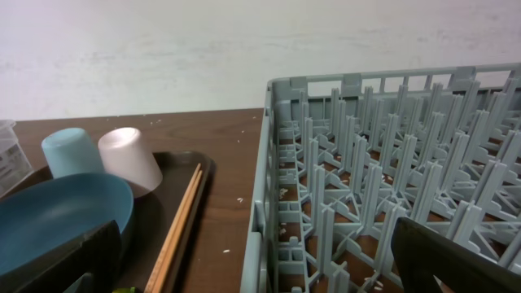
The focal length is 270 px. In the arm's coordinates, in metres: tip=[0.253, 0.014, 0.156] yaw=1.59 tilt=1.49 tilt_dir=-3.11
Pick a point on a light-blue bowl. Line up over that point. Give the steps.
Light-blue bowl: at (73, 203)
Where the gripper would land: below the picture
Offset right in the picture ≈ -0.270 m
Offset up in the picture ≈ 0.206 m
Picture right, in the arm's axes = (cos(yaw), sin(yaw)) = (cos(1.59), sin(1.59)) = (-0.019, 1.000)
Picture up, in the arm's axes = (-sin(yaw), cos(yaw)) = (-1.000, -0.019)
Move = offset right × picture right + offset up × picture up = -0.270 × (-0.019, 1.000) + 0.206 × (-1.000, -0.019) = (-0.201, -0.274) m
New position = tip + move = (0.253, 0.014) + (-0.201, -0.274) = (0.052, -0.260) m
Length of the move = √((-0.201)² + (-0.274)²) = 0.340 m
Lined up before the move (within 0.02 m)? 0.340 ≥ 0.02, so no
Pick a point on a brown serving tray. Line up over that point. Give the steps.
Brown serving tray: at (156, 206)
Where the gripper would land: below the picture
Offset right in the picture ≈ -0.156 m
Offset up in the picture ≈ 0.205 m
Picture right, in the arm's axes = (cos(yaw), sin(yaw)) = (cos(1.59), sin(1.59)) = (-0.019, 1.000)
Picture up, in the arm's axes = (-sin(yaw), cos(yaw)) = (-1.000, -0.019)
Move = offset right × picture right + offset up × picture up = -0.156 × (-0.019, 1.000) + 0.205 × (-1.000, -0.019) = (-0.202, -0.160) m
New position = tip + move = (0.253, 0.014) + (-0.202, -0.160) = (0.051, -0.146) m
Length of the move = √((-0.202)² + (-0.160)²) = 0.258 m
Lined up before the move (within 0.02 m)? 0.258 ≥ 0.02, so no
